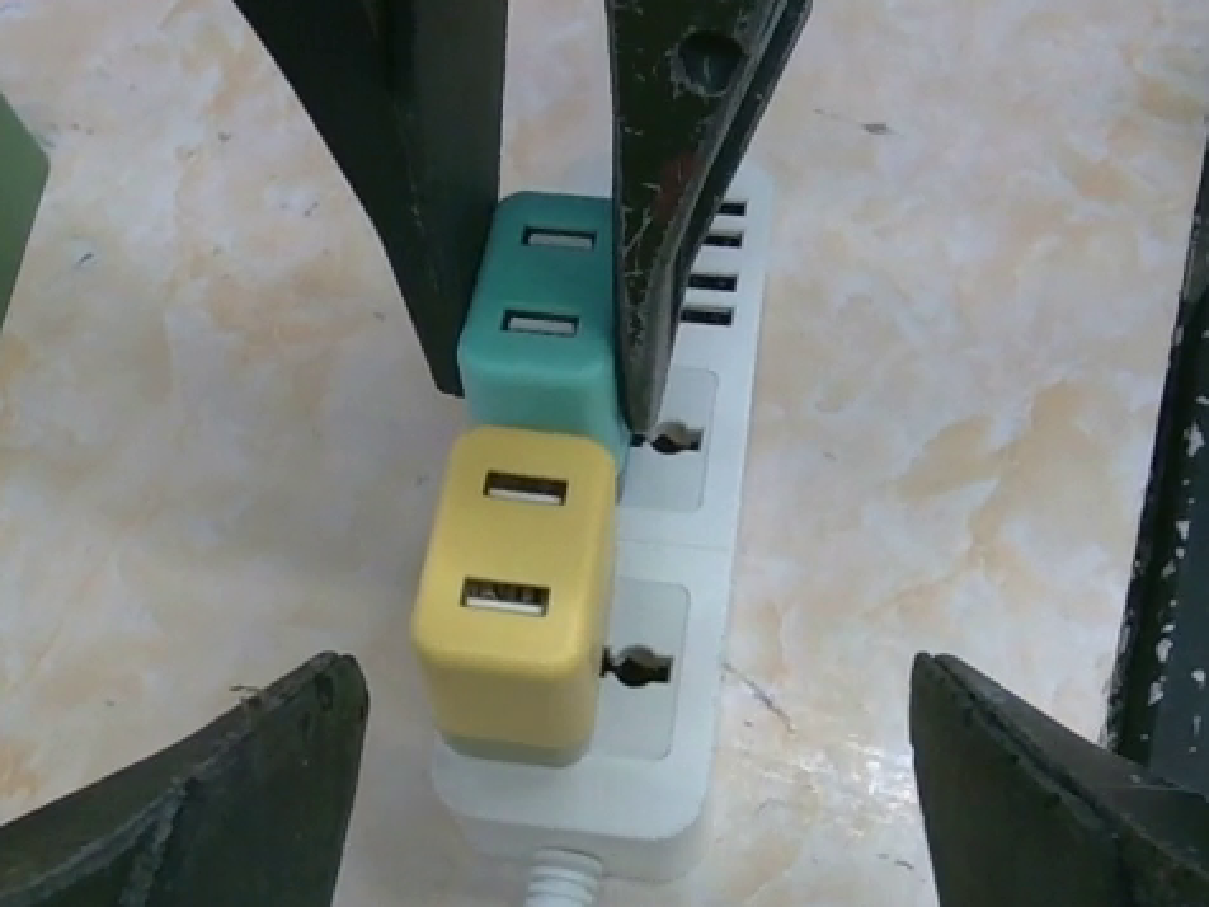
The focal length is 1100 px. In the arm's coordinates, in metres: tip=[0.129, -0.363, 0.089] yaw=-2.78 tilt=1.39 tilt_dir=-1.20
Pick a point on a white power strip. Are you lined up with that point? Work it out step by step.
White power strip: pixel (610, 806)
Where the gripper would land if lowered vertically: (648, 782)
Gap right in the image ≈ -0.007 m
Gap up in the image ≈ -0.004 m
Image right, in the arm's axes = (cos(yaw), sin(yaw)) = (cos(-2.78), sin(-2.78)) = (-0.935, -0.354)
Image up, in the arm's axes = (-sin(yaw), cos(yaw)) = (0.354, -0.935)
Move = gap right × image right + gap up × image up = -0.007 × (-0.935, -0.354) + (-0.004) × (0.354, -0.935) = (0.005, 0.006) m
Target = tip + move = (0.129, -0.363) + (0.005, 0.006) = (0.134, -0.357) m
Length of the move = √(0.005² + 0.006²) = 0.008 m
Lined up (within 0.02 m)? 0.008 < 0.02, so yes
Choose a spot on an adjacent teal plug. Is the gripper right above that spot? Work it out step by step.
Adjacent teal plug: pixel (537, 344)
Where the gripper would land if lowered vertically: (648, 782)
Gap right in the image ≈ -0.015 m
Gap up in the image ≈ 0.056 m
Image right, in the arm's axes = (cos(yaw), sin(yaw)) = (cos(-2.78), sin(-2.78)) = (-0.935, -0.354)
Image up, in the arm's axes = (-sin(yaw), cos(yaw)) = (0.354, -0.935)
Move = gap right × image right + gap up × image up = -0.015 × (-0.935, -0.354) + 0.056 × (0.354, -0.935) = (0.034, -0.047) m
Target = tip + move = (0.129, -0.363) + (0.034, -0.047) = (0.163, -0.410) m
Length of the move = √(0.034² + (-0.047)²) = 0.058 m
Lined up (within 0.02 m)? 0.058 ≥ 0.02, so no
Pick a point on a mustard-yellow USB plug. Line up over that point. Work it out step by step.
Mustard-yellow USB plug: pixel (521, 542)
Where the gripper would land if lowered vertically: (648, 782)
Gap right in the image ≈ -0.016 m
Gap up in the image ≈ 0.021 m
Image right, in the arm's axes = (cos(yaw), sin(yaw)) = (cos(-2.78), sin(-2.78)) = (-0.935, -0.354)
Image up, in the arm's axes = (-sin(yaw), cos(yaw)) = (0.354, -0.935)
Move = gap right × image right + gap up × image up = -0.016 × (-0.935, -0.354) + 0.021 × (0.354, -0.935) = (0.022, -0.014) m
Target = tip + move = (0.129, -0.363) + (0.022, -0.014) = (0.151, -0.377) m
Length of the move = √(0.022² + (-0.014)²) = 0.026 m
Already lined up (within 0.02 m)? 0.026 ≥ 0.02, so no
